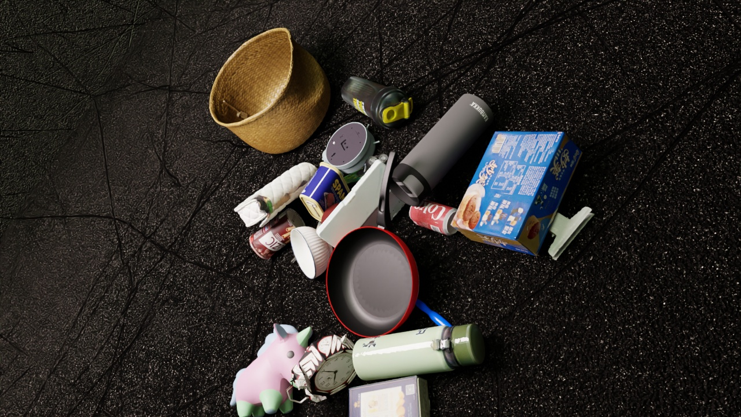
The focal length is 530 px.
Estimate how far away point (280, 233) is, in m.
1.24
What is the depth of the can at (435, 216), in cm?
104.2
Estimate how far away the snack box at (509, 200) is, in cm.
94.0
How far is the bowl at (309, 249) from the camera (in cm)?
117.3
